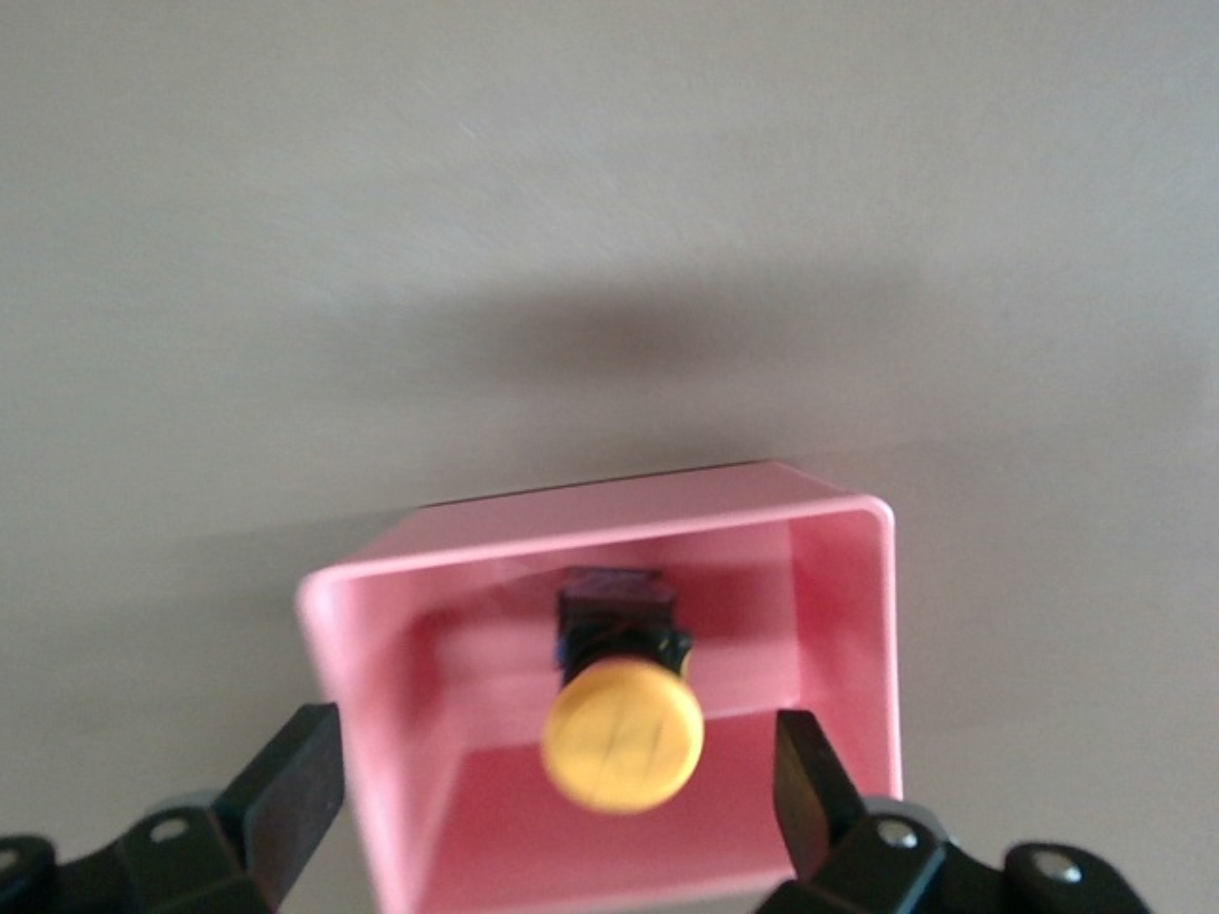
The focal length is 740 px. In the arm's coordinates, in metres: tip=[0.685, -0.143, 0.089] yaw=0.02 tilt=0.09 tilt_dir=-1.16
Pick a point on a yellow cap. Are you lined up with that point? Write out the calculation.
Yellow cap: at (623, 732)
Spot straight below the gripper: (567, 687)
Error right in the image ~ 0.013 m
Error up in the image ~ -0.008 m
Image right, in the arm's axes = (cos(yaw), sin(yaw)) = (cos(0.02), sin(0.02)) = (1.000, 0.020)
Image up, in the arm's axes = (-sin(yaw), cos(yaw)) = (-0.020, 1.000)
Move = error right * image right + error up * image up = 0.013 * (1.000, 0.020) + (-0.008) * (-0.020, 1.000) = (0.013, -0.008) m
New position = tip + move = (0.685, -0.143) + (0.013, -0.008) = (0.698, -0.151) m
Length of the move = sqrt(0.013**2 + (-0.008)**2) = 0.015 m
Lined up (within 0.02 m)? 0.015 < 0.02, so yes
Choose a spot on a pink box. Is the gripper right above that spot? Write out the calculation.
Pink box: at (839, 574)
Spot straight below the gripper: (567, 687)
Error right in the image ~ 0.081 m
Error up in the image ~ 0.011 m
Image right, in the arm's axes = (cos(yaw), sin(yaw)) = (cos(0.02), sin(0.02)) = (1.000, 0.020)
Image up, in the arm's axes = (-sin(yaw), cos(yaw)) = (-0.020, 1.000)
Move = error right * image right + error up * image up = 0.081 * (1.000, 0.020) + 0.011 * (-0.020, 1.000) = (0.081, 0.013) m
New position = tip + move = (0.685, -0.143) + (0.081, 0.013) = (0.766, -0.130) m
Length of the move = sqrt(0.081**2 + 0.013**2) = 0.082 m
Lined up (within 0.02 m)? 0.082 >= 0.02, so no
